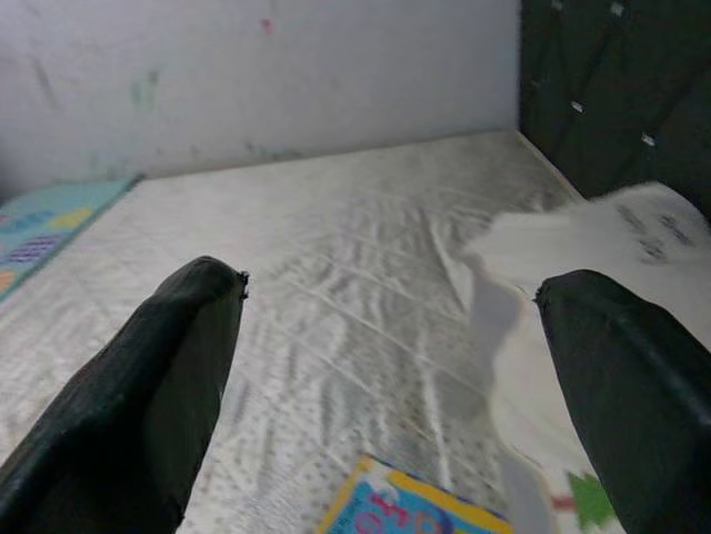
Query: What distance separates the spot at pixel (610, 37) from the camera (mm)?
Result: 753
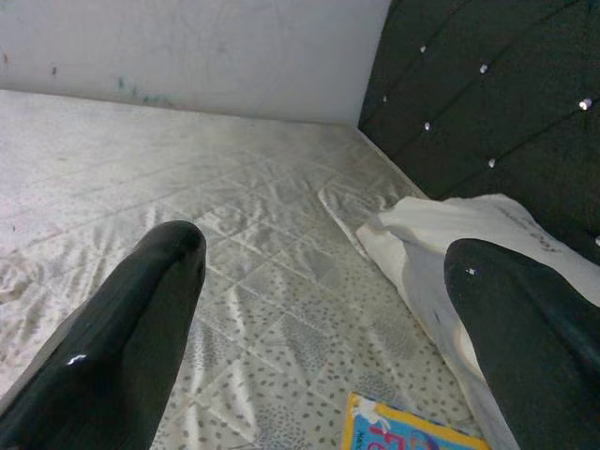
Query: What distance separates the spot at pixel (510, 377) from the camera (mm)?
Result: 76
